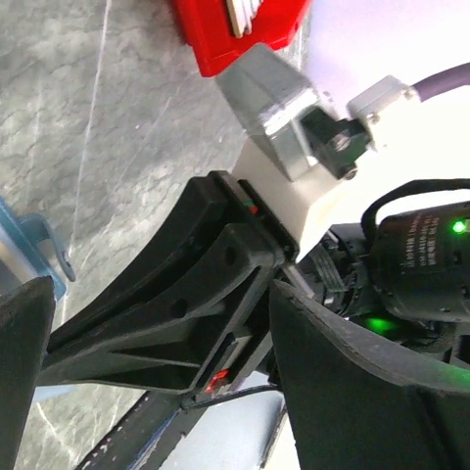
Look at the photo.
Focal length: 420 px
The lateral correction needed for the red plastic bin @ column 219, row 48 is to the right.
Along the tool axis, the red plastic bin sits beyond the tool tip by 0.219 m.
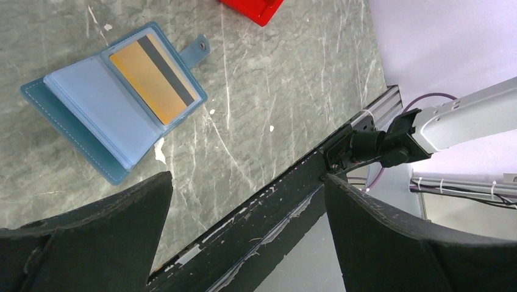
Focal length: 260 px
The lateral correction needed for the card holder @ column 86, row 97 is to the left.
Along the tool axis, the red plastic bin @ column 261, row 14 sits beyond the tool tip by 0.277 m.
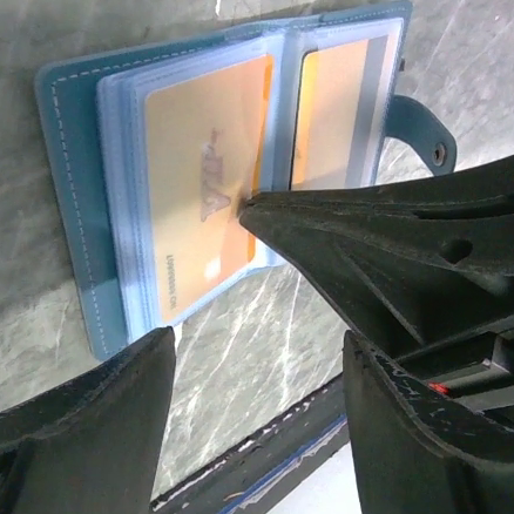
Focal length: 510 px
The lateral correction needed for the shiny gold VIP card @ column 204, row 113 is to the left.
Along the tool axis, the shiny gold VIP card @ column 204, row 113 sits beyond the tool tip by 0.054 m.
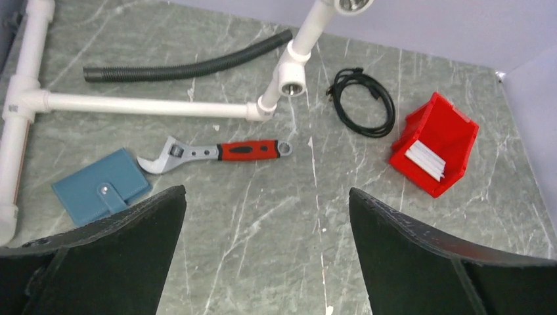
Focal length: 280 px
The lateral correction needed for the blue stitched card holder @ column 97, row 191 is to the left.
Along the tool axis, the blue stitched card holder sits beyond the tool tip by 0.130 m.
